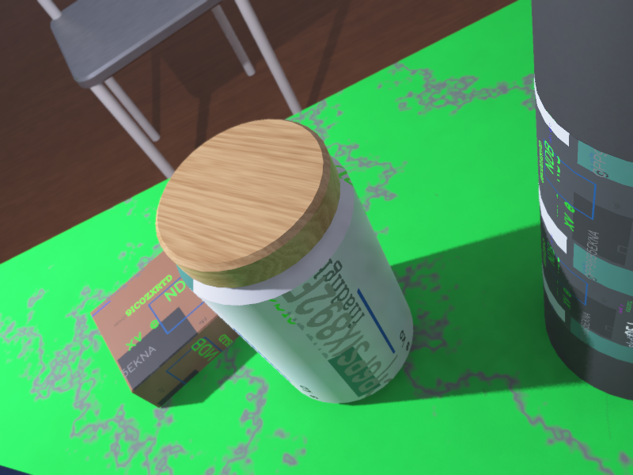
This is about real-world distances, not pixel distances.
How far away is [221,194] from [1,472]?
19.7cm

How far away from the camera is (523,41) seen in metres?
0.375

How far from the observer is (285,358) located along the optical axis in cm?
22.5

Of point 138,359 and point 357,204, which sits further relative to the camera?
point 138,359

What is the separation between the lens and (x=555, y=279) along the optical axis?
0.198 metres

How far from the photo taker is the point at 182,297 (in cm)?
31.3

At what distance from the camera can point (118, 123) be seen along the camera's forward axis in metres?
1.898

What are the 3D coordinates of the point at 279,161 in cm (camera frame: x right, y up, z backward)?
(-1.3, 2.7, -19.2)

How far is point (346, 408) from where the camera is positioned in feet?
0.887

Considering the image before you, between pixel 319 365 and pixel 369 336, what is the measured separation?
0.082 ft

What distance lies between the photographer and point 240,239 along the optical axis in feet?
0.581

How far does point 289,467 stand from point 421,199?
0.169 metres

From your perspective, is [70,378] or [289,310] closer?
[289,310]

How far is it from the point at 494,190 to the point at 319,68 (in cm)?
144.7

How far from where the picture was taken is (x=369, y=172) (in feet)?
1.167

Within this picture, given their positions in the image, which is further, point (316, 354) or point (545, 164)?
point (316, 354)

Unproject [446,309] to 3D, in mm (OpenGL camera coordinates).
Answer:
(68, -38, -282)

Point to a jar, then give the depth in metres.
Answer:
(288,258), 0.177 metres
